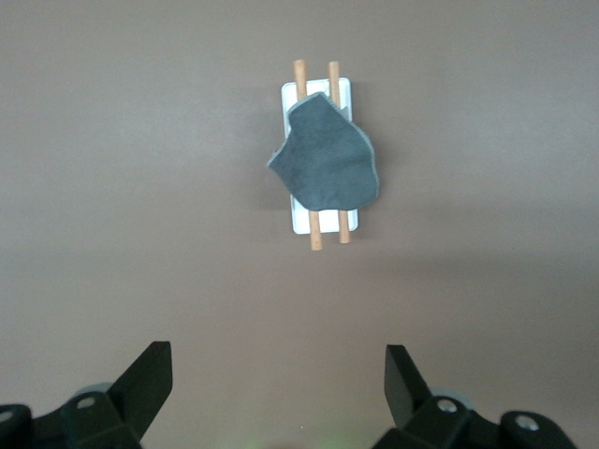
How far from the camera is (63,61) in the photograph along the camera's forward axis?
0.58 m

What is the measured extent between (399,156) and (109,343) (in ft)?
2.01

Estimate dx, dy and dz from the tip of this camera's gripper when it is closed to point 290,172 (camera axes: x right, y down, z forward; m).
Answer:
(-0.005, -0.134, 0.300)

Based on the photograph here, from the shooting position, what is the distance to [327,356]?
64.4cm

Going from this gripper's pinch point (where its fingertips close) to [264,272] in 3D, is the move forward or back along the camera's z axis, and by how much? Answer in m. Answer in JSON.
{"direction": "forward", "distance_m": 0.461}

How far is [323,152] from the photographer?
0.46 meters

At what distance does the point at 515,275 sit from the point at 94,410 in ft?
2.12

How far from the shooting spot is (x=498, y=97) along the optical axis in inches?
21.87

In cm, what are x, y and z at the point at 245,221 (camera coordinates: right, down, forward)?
(-9.6, -1.2, 61.3)

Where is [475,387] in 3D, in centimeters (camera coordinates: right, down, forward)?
(30.6, 28.2, 63.6)

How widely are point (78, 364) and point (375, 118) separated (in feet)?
2.28

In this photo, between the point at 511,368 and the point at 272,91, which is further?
the point at 511,368

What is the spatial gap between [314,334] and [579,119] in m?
0.55

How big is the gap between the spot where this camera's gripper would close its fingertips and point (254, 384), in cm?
55.1

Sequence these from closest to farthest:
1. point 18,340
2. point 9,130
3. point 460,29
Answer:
1. point 460,29
2. point 9,130
3. point 18,340

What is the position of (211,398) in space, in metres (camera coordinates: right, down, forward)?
(-0.170, 0.316, 0.671)

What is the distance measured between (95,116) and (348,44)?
16.83 inches

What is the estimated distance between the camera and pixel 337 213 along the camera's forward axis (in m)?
0.51

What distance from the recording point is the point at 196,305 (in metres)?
0.64

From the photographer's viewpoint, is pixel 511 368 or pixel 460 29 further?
pixel 511 368

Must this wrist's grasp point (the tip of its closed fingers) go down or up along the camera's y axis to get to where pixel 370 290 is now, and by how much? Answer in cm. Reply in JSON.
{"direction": "down", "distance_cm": 4.4}

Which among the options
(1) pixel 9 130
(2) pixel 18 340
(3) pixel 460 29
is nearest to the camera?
(3) pixel 460 29

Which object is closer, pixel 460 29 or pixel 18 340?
pixel 460 29

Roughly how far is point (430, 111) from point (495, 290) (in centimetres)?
31.5

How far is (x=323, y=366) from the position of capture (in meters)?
0.65

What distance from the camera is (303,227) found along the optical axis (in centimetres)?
60.1

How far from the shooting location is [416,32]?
54.7 cm
